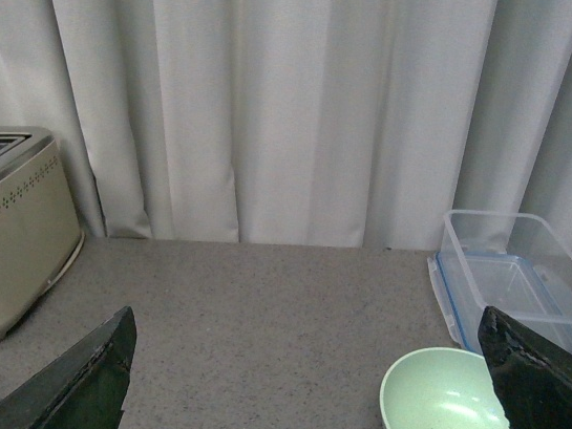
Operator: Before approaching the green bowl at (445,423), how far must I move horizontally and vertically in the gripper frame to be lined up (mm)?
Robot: You'd move 158 mm to the right and 281 mm down.
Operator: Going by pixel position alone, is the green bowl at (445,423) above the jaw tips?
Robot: No.
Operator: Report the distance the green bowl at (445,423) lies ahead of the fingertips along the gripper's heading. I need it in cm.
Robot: About 16.3 cm along the axis.
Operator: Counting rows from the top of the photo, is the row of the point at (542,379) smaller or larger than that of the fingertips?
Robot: The row number is larger for the point at (542,379).
